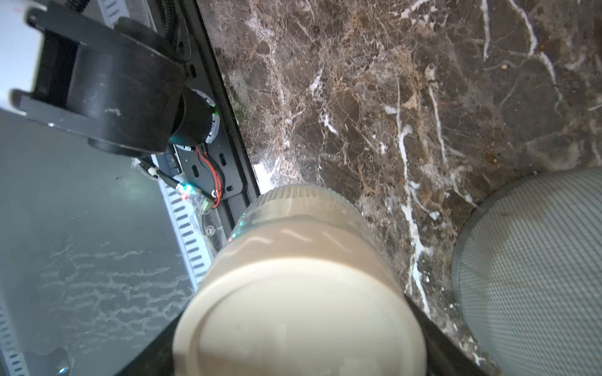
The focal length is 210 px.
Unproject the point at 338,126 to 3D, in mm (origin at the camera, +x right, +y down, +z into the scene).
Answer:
(46, -68, 253)

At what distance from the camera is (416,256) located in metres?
0.247

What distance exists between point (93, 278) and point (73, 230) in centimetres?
7.3

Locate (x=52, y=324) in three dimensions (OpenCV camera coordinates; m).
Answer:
(-0.386, 0.200, 0.327)

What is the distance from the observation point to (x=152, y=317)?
0.300m

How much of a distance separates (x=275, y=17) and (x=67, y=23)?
0.671ft

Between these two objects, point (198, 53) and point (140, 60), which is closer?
point (140, 60)

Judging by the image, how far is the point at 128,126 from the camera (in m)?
0.144

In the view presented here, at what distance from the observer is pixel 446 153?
0.238m

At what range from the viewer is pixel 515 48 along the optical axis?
0.224m

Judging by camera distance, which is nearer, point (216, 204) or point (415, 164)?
point (415, 164)

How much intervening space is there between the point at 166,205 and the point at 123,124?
17.1 cm

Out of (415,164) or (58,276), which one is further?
(58,276)

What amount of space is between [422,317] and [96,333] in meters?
0.454

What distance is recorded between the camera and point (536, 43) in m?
0.221

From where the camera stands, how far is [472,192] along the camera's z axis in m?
0.236

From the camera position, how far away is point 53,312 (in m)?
0.325

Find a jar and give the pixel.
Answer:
(302, 247)
